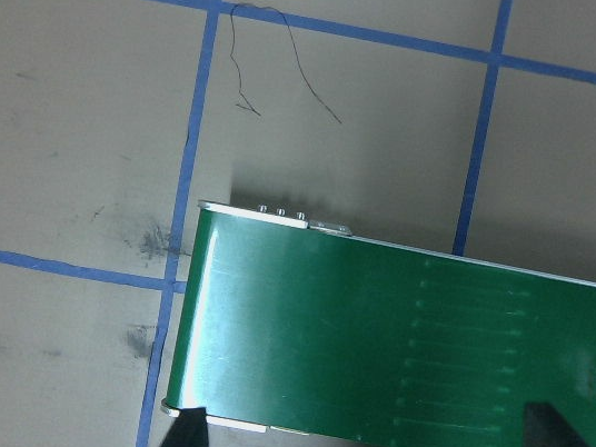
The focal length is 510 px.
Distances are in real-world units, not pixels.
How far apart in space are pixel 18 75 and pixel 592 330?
50.8 centimetres

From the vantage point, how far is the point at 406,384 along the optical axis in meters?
0.38

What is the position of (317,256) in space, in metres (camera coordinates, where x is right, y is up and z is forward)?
(0.014, -0.024, 0.378)

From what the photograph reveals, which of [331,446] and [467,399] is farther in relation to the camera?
[331,446]

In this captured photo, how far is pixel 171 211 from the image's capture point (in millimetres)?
450

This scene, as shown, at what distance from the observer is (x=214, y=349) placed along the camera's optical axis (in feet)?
1.26

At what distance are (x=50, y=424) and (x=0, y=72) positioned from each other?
30.8cm

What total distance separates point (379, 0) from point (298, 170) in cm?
16.0

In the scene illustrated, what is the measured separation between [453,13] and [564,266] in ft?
0.78

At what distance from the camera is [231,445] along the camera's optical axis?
0.46 metres

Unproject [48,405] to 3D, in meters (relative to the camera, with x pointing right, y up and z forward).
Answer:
(-0.220, -0.161, 0.463)

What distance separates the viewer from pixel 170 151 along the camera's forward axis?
1.469ft

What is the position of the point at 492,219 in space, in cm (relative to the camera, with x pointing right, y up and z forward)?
(16.9, 0.3, 44.0)

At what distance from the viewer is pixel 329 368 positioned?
382mm

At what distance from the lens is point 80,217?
454 mm

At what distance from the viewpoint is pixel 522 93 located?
433 mm

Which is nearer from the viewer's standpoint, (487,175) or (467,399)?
(467,399)

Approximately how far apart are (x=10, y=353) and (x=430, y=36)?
0.46 m

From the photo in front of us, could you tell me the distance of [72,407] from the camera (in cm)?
46.3

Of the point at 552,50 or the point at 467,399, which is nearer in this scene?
the point at 467,399

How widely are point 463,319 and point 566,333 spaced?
0.08 m
